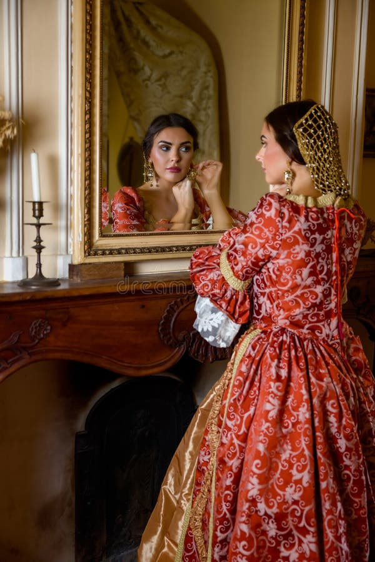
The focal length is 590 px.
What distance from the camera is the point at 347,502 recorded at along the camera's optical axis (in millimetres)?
1563

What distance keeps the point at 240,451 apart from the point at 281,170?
75cm

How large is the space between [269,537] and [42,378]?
0.88 metres

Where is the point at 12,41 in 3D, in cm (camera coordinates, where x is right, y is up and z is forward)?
(-47, 64, 159)

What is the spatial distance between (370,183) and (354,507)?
159cm

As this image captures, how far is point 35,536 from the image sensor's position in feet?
6.67

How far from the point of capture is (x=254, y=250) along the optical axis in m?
1.51

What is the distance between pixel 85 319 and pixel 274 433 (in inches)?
23.5

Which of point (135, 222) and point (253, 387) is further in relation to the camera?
point (135, 222)

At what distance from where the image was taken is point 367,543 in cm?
158

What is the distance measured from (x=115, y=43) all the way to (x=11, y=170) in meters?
0.49

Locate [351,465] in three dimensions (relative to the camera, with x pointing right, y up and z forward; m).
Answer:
(0.43, -0.48, 1.54)

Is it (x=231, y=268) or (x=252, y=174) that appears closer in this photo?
(x=231, y=268)

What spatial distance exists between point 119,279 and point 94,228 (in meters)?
0.17

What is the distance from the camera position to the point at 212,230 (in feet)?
6.79

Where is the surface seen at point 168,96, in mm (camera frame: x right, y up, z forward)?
(-60, 584, 1873)

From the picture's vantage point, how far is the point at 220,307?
163 centimetres

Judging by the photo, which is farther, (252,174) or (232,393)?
(252,174)

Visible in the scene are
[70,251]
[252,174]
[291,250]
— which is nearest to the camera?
[291,250]

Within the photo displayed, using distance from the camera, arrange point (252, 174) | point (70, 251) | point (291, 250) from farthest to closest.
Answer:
1. point (252, 174)
2. point (70, 251)
3. point (291, 250)

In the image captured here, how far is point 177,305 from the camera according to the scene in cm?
186

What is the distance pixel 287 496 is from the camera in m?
1.48

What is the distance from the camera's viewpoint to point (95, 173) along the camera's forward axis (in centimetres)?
174
